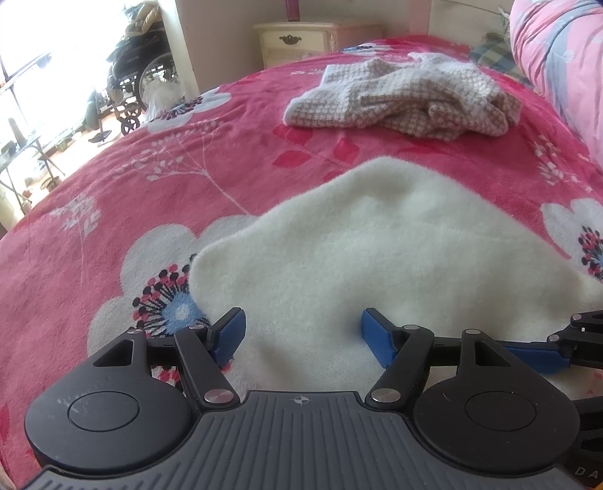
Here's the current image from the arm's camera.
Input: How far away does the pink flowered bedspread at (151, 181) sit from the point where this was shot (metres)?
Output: 0.365
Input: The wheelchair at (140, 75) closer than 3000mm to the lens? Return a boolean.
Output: True
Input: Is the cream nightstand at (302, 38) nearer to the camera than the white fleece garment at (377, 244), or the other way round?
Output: white fleece garment
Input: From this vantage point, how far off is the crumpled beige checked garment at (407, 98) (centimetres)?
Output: 35.2
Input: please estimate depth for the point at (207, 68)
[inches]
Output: 48.6
